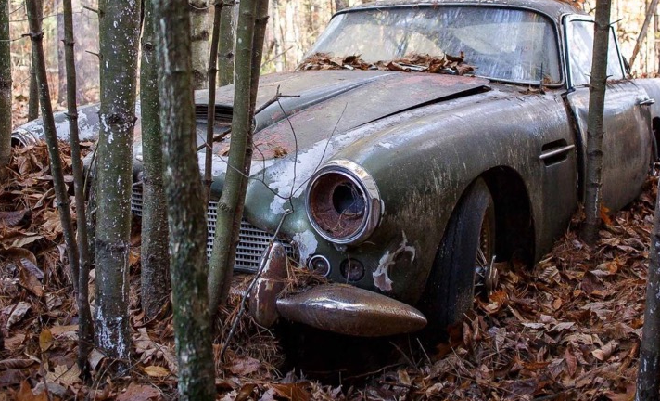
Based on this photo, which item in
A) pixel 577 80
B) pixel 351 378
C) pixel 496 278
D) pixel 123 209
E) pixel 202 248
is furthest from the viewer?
pixel 577 80

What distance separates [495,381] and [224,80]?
12.2 ft

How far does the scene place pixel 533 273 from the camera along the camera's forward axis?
4.19m

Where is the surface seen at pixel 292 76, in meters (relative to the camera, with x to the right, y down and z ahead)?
(-0.23, -0.76, 4.61)

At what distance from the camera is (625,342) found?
333cm

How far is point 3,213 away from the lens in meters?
3.97

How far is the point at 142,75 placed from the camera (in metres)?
2.80

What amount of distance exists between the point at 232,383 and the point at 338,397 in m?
0.47

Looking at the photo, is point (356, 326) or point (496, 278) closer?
point (356, 326)

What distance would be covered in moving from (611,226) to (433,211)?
219 centimetres

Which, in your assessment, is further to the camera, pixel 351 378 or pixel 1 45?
pixel 1 45

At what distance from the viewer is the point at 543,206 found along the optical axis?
420cm

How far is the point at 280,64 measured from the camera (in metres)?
21.9

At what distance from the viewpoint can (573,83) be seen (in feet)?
15.9

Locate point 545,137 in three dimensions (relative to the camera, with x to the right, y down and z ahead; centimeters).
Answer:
(117, -34, 419)

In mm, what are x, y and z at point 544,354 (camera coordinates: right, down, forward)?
(935, 668, 3440)

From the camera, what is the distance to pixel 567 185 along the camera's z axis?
4.52 m

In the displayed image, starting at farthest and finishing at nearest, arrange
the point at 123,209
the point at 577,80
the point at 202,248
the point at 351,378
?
1. the point at 577,80
2. the point at 351,378
3. the point at 123,209
4. the point at 202,248

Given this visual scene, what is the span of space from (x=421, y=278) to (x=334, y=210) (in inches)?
19.4

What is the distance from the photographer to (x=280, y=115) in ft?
12.6

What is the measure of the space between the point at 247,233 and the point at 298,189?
32 centimetres

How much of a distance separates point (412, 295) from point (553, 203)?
1.50 metres

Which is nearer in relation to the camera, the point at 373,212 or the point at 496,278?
the point at 373,212
